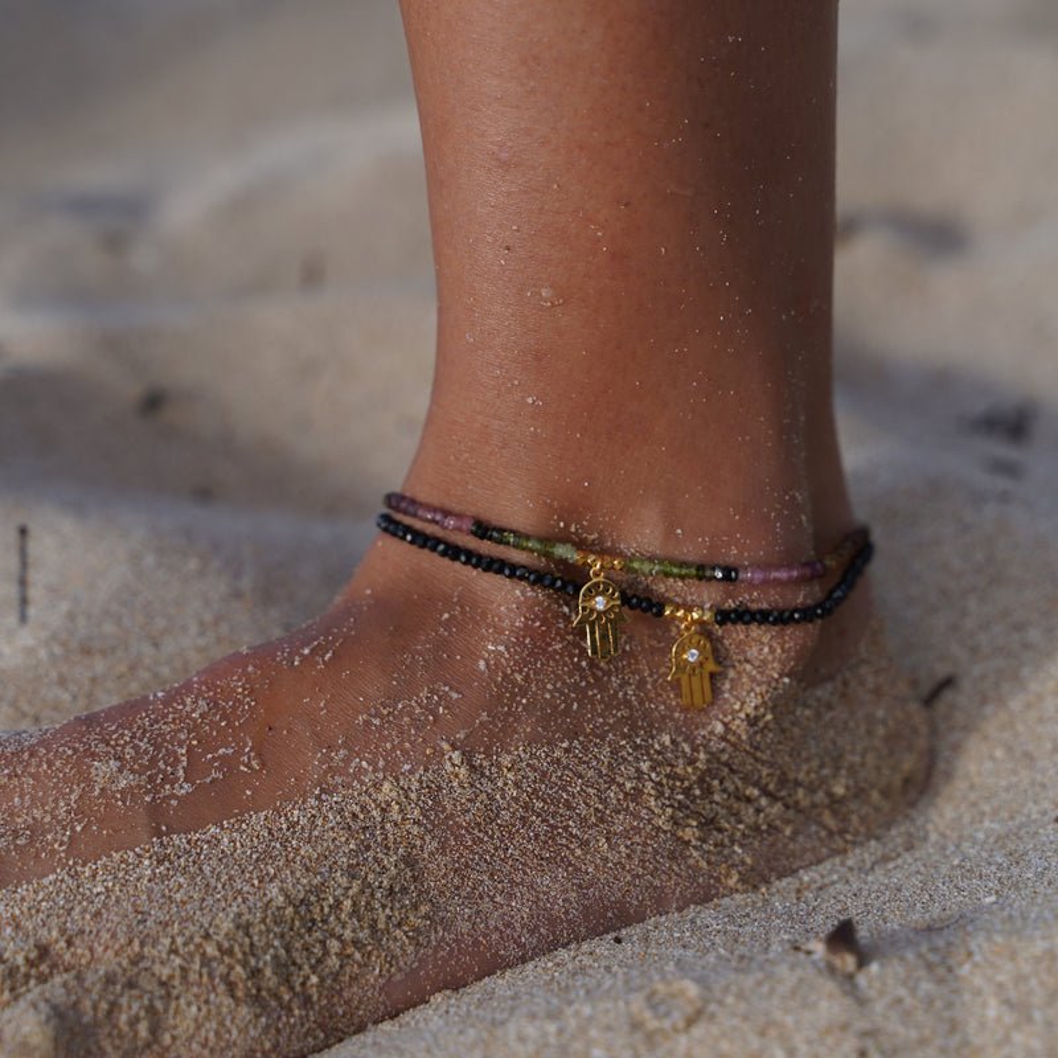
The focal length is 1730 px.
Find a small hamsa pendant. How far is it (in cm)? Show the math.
Pixel: (601, 616)
Edge pixels: (598, 577), (603, 660)
Size in pixels = sqrt((603 - 598)**2 + (660 - 577)**2) = 83 px
Physical size ~ 1.5 cm
Distance from the camera = focal length * physical size / size in pixels = 1730 * 1.5 / 83 = 31.3 cm
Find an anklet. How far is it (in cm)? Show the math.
Pixel: (691, 620)
Edge pixels: (381, 529), (825, 616)
Size in pixels = sqrt((825 - 381)**2 + (616 - 529)**2) = 452 px
Physical size ~ 8.3 cm
Distance from the camera = focal length * physical size / size in pixels = 1730 * 8.3 / 452 = 31.8 cm
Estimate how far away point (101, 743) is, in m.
0.299
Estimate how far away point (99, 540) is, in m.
0.398
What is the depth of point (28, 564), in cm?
38.8
